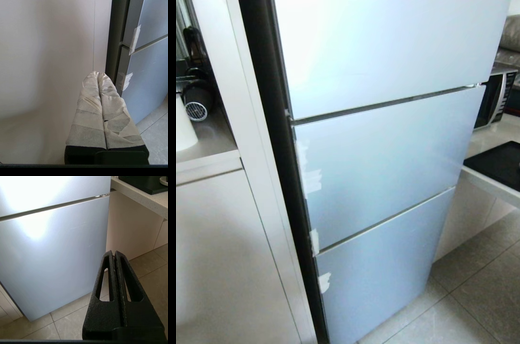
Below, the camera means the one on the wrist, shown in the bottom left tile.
[request] What is the true 3D distance from the bottom door at column 40, row 265 to the point at column 82, row 308?
[reply] 545 mm
[request] How far back from the lens is the point at column 16, row 265?
[reply] 769 mm
[request] Find the depth of the point at column 90, row 232.
[reply] 844 mm
[request] What depth would a depth sensor at the camera report for the bottom door at column 40, row 265?
[reply] 833 mm
[request] Figure out whether the point at column 56, row 287 or the point at column 140, row 188 is nearer the camera.
[reply] the point at column 140, row 188
[request] closest to cam between the point at column 82, row 308 and the point at column 148, row 256?
[reply] the point at column 82, row 308
